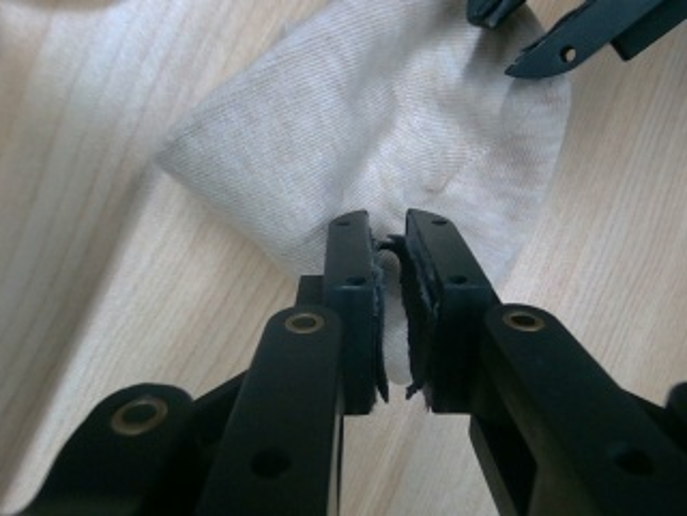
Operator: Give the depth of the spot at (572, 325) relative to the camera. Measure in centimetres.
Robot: That's 14.4 centimetres.
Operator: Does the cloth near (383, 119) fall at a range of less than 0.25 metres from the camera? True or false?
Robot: True.
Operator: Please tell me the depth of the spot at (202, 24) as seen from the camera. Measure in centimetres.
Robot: Roughly 13.1 centimetres from the viewpoint.
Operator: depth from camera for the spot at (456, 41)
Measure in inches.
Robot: Estimated at 4.3 inches.
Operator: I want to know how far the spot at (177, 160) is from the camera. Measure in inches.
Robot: Maybe 3.5 inches.
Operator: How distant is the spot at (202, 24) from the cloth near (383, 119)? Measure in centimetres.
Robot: Somewhere around 6.3 centimetres.
